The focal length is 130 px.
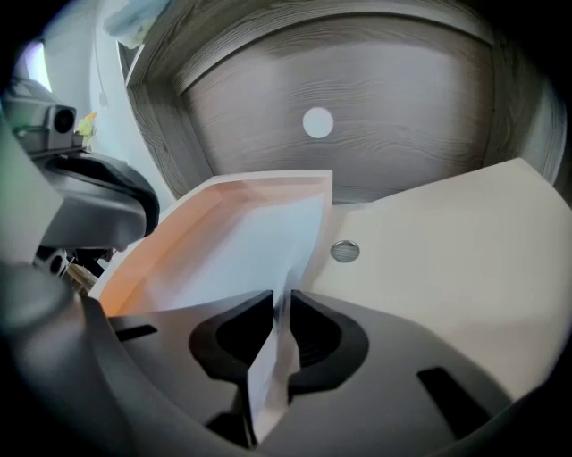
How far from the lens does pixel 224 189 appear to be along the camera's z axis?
203 mm

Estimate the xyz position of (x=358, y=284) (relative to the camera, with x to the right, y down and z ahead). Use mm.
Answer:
(67, 53, 107)

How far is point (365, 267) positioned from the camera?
0.362 ft

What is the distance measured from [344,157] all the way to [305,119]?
0.092 m

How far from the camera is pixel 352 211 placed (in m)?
0.167

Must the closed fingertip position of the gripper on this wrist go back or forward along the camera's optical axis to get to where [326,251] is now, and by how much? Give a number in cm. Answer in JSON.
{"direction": "forward", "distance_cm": 3.6}

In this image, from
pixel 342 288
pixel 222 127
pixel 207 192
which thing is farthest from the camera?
pixel 222 127

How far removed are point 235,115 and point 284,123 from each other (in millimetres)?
108

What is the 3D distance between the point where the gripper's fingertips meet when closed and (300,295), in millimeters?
23

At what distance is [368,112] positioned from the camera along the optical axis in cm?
14.2

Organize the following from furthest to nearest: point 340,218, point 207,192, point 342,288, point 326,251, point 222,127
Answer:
point 222,127, point 207,192, point 340,218, point 326,251, point 342,288

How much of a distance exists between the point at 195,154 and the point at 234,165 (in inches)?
4.77

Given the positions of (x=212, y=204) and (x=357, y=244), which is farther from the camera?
(x=212, y=204)

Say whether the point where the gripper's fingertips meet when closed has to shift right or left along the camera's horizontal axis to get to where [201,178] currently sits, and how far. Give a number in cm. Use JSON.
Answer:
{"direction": "left", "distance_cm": 22.5}

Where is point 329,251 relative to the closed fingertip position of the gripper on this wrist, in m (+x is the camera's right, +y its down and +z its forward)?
(0.056, -0.025, 0.035)

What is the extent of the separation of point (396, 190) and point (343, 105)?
0.169 metres

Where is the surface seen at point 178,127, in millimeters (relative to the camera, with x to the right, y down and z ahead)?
(-261, -243, 235)

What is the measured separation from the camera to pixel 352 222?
15.3 cm

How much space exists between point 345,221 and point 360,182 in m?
0.117

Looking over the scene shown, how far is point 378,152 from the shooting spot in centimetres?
17.5

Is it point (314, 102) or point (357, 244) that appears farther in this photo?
point (314, 102)

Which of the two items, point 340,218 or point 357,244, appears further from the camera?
point 340,218

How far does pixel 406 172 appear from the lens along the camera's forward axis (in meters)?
0.172

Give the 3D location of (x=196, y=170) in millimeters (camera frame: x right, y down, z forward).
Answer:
(-238, -150, 311)

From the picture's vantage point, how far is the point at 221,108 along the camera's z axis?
21.2 centimetres

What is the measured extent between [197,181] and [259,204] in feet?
0.833

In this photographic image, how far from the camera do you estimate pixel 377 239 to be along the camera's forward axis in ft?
0.396
